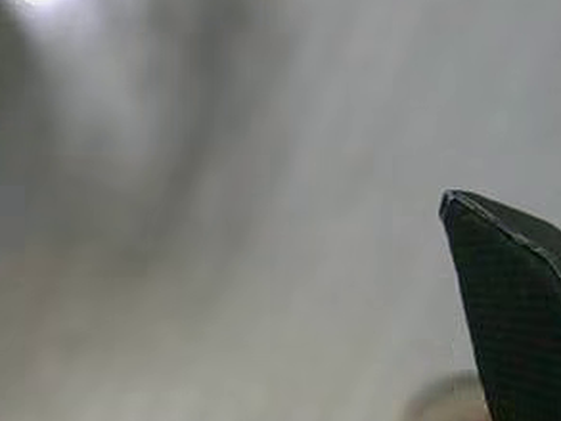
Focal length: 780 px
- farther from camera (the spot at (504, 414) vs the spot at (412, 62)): The spot at (412, 62).
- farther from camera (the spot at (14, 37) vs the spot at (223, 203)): The spot at (223, 203).
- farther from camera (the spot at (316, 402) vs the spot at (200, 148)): The spot at (316, 402).
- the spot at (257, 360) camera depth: 73.8cm.
